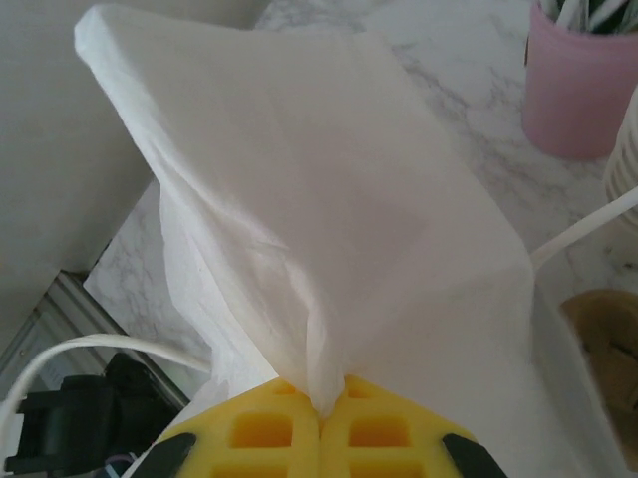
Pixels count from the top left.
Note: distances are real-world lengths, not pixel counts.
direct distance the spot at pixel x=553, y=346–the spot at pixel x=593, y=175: 17.8 cm
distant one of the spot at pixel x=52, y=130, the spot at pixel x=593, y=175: The spot at pixel x=52, y=130
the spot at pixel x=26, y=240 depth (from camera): 58.0 cm
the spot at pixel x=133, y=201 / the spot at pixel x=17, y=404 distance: 37.0 cm
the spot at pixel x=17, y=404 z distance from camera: 35.3 cm
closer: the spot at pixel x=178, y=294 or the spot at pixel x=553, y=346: The spot at pixel x=178, y=294
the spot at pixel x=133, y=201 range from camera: 65.2 cm
